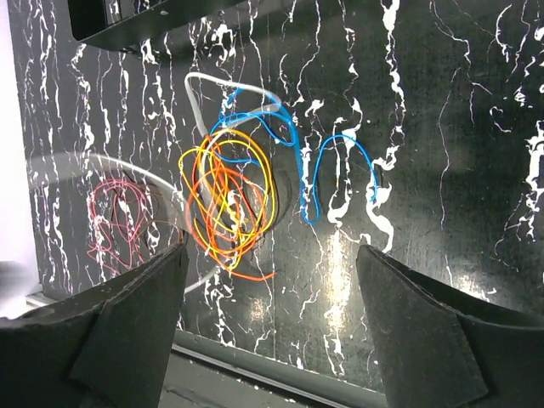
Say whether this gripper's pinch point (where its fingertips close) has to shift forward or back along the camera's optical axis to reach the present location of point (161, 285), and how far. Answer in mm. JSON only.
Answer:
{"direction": "back", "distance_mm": 36}

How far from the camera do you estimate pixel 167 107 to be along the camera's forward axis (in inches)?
17.31

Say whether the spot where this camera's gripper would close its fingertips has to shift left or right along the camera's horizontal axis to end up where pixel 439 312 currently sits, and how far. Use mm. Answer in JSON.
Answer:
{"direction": "right", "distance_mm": 39}

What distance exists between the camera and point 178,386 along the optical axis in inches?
19.21

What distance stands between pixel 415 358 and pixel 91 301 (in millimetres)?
86

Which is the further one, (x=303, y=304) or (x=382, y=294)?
(x=303, y=304)

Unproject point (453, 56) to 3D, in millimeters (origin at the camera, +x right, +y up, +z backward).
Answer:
(143, 121, -265)

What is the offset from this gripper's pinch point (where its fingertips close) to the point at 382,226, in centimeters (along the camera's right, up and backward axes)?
(10.1, 0.2, -16.1)

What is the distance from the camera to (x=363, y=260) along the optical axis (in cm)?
13.8

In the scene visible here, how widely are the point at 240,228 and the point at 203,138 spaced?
12.0cm

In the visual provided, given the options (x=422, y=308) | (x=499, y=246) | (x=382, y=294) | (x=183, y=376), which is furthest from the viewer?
(x=183, y=376)

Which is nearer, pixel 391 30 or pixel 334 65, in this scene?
pixel 391 30

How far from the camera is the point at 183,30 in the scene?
0.410 m

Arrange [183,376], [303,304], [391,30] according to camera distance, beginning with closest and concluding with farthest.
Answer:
[391,30] < [303,304] < [183,376]

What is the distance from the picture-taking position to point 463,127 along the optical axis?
26.7 centimetres

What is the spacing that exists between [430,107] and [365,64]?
7.1 centimetres

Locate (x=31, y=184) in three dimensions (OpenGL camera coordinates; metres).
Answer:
(-0.491, 0.046, -0.663)

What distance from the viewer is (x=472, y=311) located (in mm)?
74

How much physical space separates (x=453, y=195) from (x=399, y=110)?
0.283 feet

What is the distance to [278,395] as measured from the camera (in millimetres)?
395

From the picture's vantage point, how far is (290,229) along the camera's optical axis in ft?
1.189

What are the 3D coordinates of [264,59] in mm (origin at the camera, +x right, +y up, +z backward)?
(-11, 158, -355)

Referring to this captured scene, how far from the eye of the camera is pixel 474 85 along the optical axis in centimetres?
26.0

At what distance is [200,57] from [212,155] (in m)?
0.120

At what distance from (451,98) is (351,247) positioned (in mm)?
158

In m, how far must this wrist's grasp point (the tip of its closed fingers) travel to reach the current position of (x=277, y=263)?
0.231
